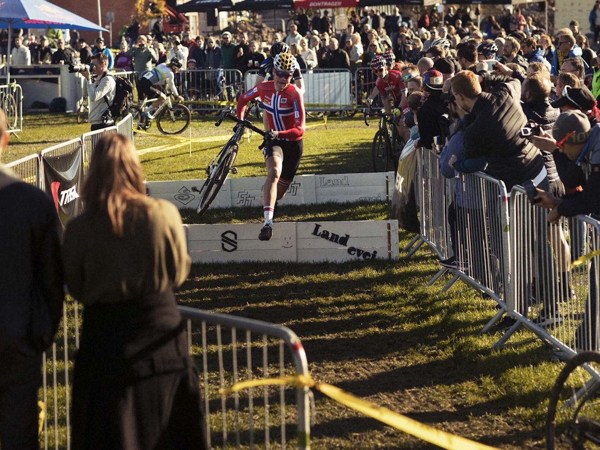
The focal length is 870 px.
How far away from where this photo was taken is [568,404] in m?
5.26

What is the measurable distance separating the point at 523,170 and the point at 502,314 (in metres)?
1.21

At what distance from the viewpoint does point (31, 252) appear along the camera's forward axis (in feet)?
12.5

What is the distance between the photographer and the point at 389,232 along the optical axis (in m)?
9.58

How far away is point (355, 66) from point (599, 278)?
67.3 ft

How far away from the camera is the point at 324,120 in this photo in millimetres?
23168

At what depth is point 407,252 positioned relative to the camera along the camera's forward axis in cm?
998

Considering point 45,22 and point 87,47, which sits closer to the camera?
point 45,22

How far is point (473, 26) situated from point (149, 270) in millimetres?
25151

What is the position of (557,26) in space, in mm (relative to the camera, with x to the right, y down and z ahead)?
(11228, -8674, 37728)

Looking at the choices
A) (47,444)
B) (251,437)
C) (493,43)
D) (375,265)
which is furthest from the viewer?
(493,43)

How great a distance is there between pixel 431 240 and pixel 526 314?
2.66 m

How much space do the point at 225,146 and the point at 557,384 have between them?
277 inches

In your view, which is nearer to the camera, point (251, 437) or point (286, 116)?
point (251, 437)

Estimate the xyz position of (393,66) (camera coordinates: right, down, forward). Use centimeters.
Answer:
(171, -290, 1582)

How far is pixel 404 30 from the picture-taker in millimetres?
27179

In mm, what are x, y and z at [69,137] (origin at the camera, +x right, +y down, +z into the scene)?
(-5409, -2047, 20432)

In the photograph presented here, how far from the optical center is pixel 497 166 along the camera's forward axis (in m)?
7.30

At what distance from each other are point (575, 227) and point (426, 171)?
3.34m

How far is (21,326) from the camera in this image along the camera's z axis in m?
3.79

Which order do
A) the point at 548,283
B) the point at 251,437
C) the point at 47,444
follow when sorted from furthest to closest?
1. the point at 548,283
2. the point at 47,444
3. the point at 251,437

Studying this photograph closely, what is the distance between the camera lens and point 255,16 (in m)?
56.5

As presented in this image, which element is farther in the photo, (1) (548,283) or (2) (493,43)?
(2) (493,43)
